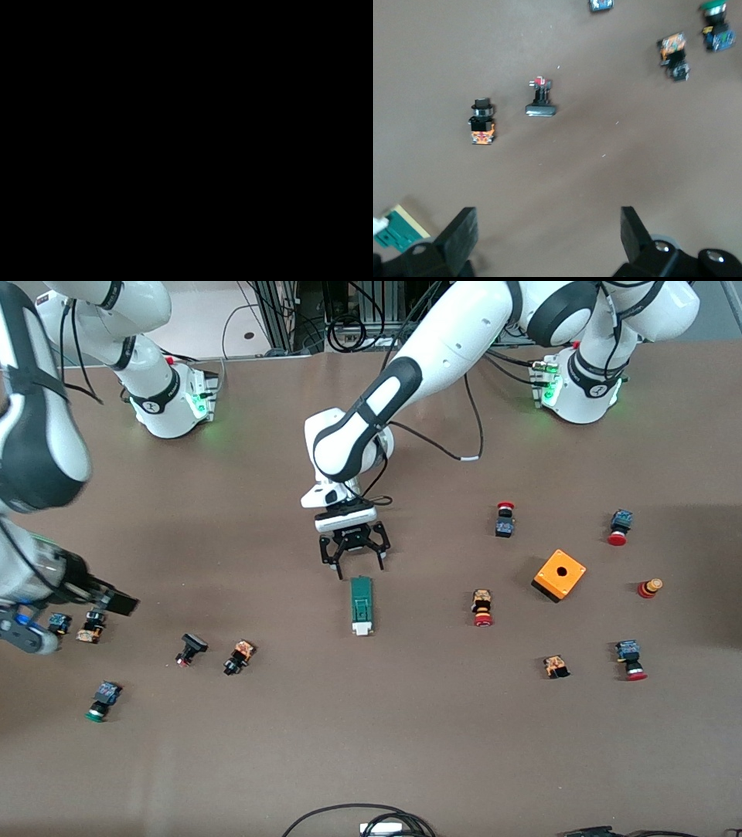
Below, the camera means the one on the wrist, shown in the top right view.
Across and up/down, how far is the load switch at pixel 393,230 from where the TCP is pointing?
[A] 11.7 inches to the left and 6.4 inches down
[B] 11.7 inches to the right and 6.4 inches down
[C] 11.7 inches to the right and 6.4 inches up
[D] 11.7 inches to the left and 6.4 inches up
A
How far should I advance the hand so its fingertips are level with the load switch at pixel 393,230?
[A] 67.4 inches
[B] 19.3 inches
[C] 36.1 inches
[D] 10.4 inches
D
